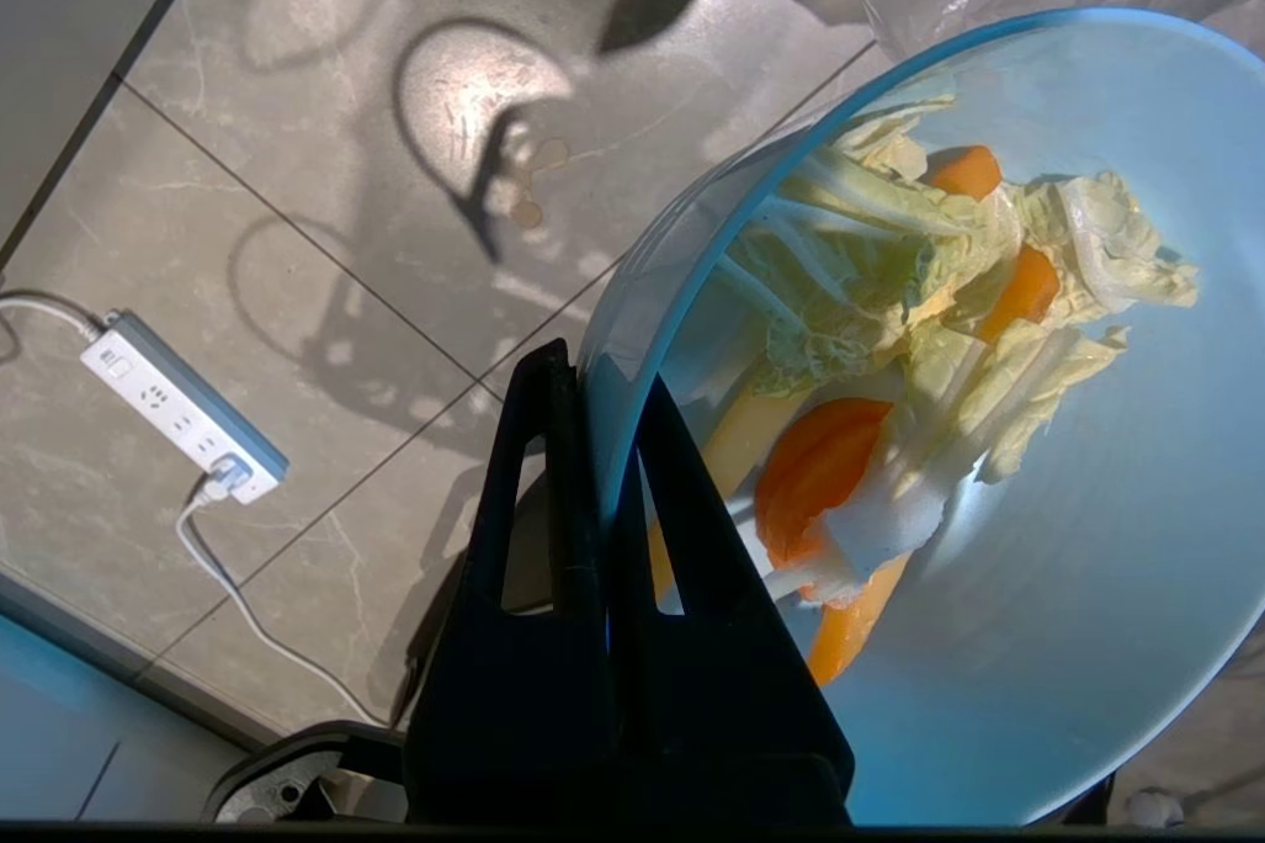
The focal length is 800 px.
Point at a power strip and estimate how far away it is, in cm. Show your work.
Location: (127, 358)
Opposite edges: (104, 333), (268, 489)
Size in pixels = sqrt((268 - 104)^2 + (489 - 333)^2) = 226 px
True size: about 20.7 cm
Depth = focal length * true size / size in pixels = 800 * 20.7 / 226 = 73.3 cm
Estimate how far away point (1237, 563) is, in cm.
14.7
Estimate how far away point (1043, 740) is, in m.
0.159
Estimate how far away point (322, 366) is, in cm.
74.7
